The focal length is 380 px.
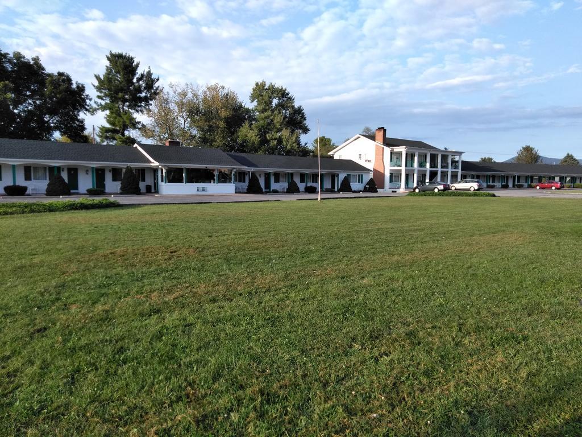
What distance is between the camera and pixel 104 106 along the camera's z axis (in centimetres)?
4953

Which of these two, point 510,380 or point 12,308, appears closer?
point 510,380

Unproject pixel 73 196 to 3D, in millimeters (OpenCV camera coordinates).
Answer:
(-16239, -1677, 28062)

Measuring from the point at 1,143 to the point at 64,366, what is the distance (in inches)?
1377

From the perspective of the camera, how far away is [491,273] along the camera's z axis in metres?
6.36

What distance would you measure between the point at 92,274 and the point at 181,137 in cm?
5018

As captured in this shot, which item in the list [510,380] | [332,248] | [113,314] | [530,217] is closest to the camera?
[510,380]

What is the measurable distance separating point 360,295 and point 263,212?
12.0 metres

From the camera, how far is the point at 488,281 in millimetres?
5906

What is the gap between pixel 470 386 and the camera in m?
2.99

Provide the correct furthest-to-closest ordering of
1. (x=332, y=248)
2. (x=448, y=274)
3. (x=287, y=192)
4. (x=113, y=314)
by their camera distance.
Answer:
(x=287, y=192) > (x=332, y=248) > (x=448, y=274) > (x=113, y=314)

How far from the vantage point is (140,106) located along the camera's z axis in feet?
169

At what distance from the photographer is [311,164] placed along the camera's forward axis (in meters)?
45.9

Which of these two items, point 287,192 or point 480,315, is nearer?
point 480,315

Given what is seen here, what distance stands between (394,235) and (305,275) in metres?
5.00

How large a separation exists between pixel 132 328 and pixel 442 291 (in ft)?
13.4

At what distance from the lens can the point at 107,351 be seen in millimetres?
3543

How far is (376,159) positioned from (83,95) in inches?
1556

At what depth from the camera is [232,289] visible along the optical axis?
5426 millimetres

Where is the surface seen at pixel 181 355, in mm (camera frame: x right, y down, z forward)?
(-1013, 1264, 3461)

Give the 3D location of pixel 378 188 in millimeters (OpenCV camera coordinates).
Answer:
(12015, -4083, 51406)

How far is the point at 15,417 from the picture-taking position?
2590 mm

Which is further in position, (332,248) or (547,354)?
(332,248)
